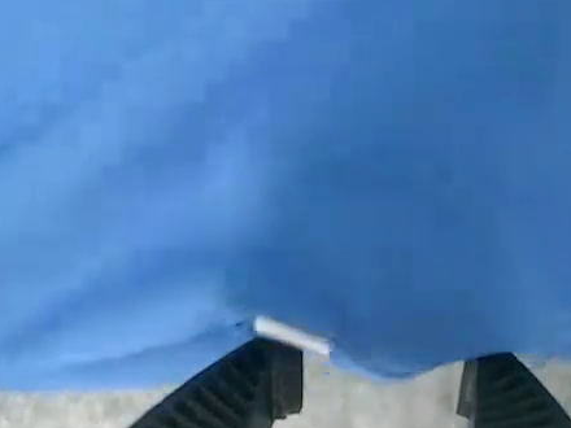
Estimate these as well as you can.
Along the viewing direction, how far away is the spot at [3, 156]? I'd say 4.9 inches.
What's the depth of the spot at [370, 195] in this frame? Estimated at 4.7 inches.
What's the camera's distance to the spot at [75, 402]? 6.1 inches or so.
If you stretched a string from the spot at [521, 313] straight to the spot at [543, 23], how long would it be? That's roughly 2.3 inches.
How much is the distance from the spot at [75, 402] to the spot at [370, 195]? Around 3.7 inches.
the depth at the spot at [543, 23]? It's 4.1 inches away.
i need the depth for the spot at [521, 313] Its depth is about 4.8 inches.
